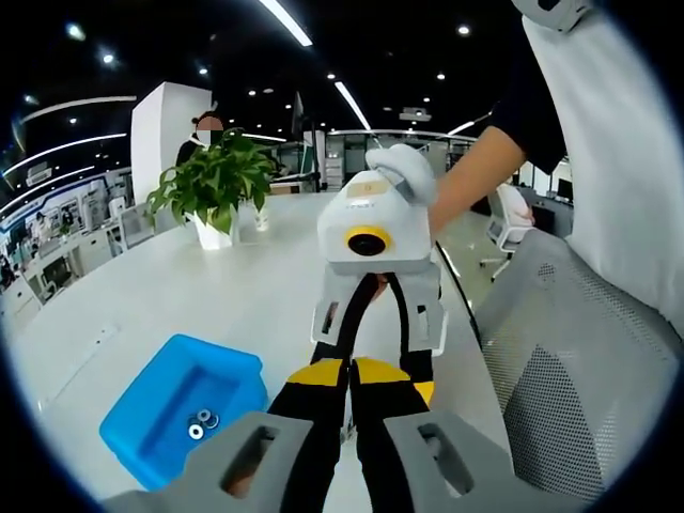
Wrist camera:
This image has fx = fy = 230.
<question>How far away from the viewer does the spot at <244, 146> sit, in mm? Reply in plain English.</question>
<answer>Along the camera's viewing axis, the spot at <244, 146> is 518 mm out.</answer>
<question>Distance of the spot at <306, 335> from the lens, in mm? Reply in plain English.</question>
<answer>The spot at <306, 335> has a depth from the camera of 281 mm.</answer>
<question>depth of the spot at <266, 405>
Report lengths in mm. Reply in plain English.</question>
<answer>The spot at <266, 405> has a depth from the camera of 177 mm.</answer>
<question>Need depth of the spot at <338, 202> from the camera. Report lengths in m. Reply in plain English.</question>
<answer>From the lens, the spot at <338, 202> is about 0.131 m away.</answer>
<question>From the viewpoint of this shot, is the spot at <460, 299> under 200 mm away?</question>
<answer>no</answer>
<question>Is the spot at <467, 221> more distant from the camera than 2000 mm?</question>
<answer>yes</answer>
